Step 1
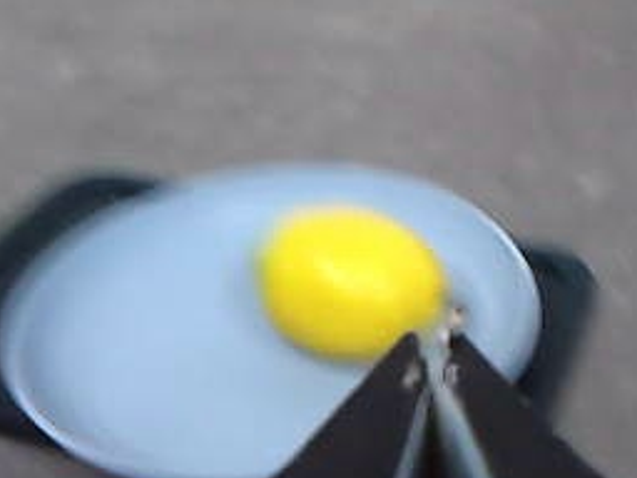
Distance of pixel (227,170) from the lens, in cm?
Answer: Around 59.0 cm.
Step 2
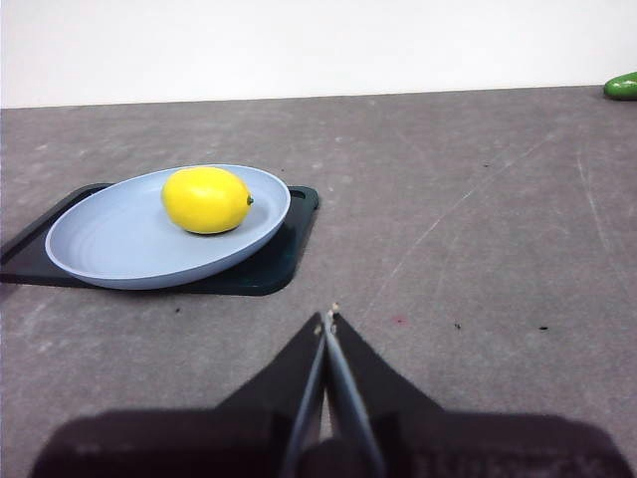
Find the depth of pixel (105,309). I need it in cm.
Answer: Around 33.8 cm.
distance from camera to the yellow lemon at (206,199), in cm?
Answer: Around 36.0 cm.
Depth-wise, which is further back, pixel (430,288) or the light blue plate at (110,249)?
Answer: The light blue plate at (110,249).
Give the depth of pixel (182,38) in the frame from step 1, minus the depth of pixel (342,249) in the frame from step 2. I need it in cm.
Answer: 35.1 cm.
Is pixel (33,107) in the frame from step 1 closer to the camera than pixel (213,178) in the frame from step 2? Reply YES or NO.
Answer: NO.
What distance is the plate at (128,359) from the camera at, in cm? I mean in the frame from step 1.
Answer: Around 45.5 cm.
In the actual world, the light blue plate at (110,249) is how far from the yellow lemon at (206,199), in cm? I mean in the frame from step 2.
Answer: Around 9.9 cm.
